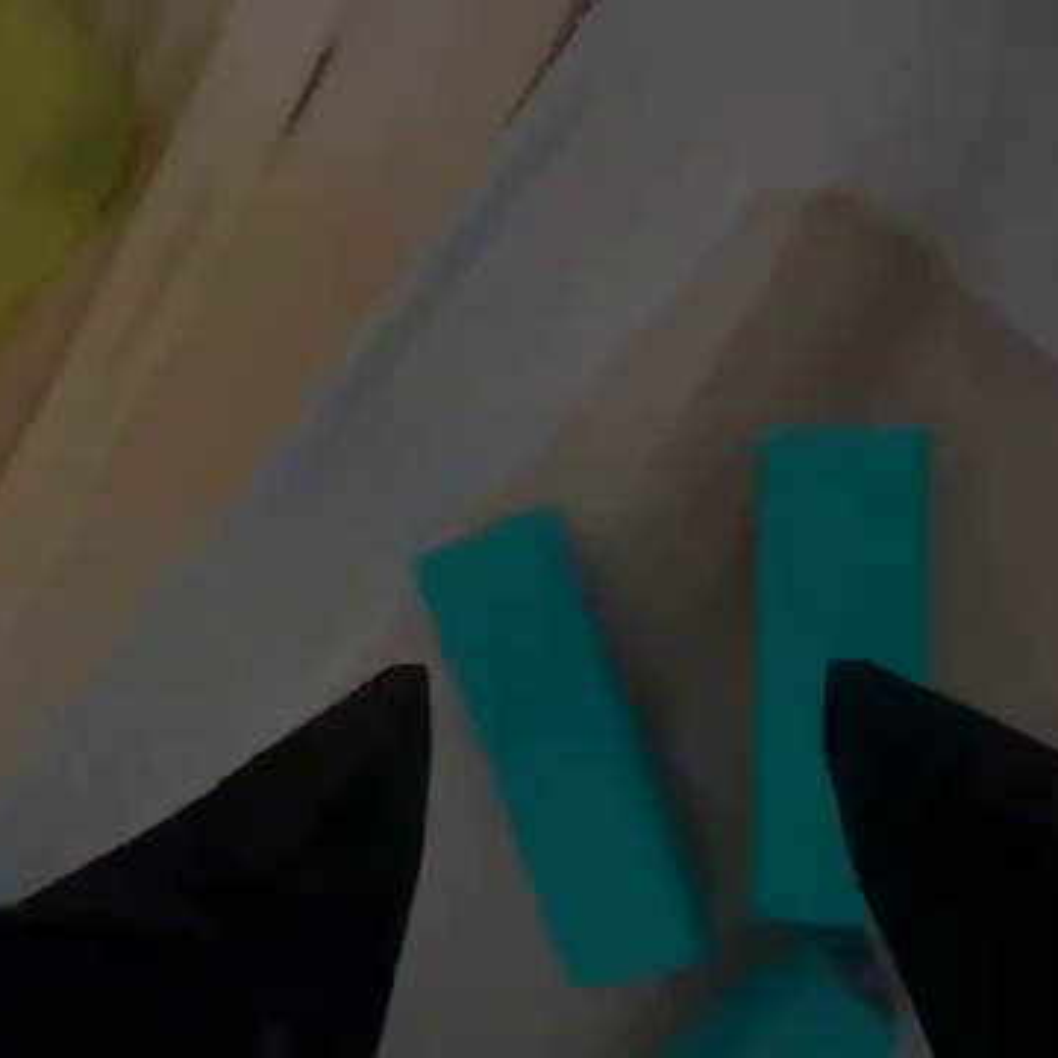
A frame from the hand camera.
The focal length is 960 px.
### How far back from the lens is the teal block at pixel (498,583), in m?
That's 0.152 m.

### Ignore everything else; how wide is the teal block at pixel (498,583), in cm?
About 2.5 cm across.

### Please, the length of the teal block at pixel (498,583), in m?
Probably 0.076 m.

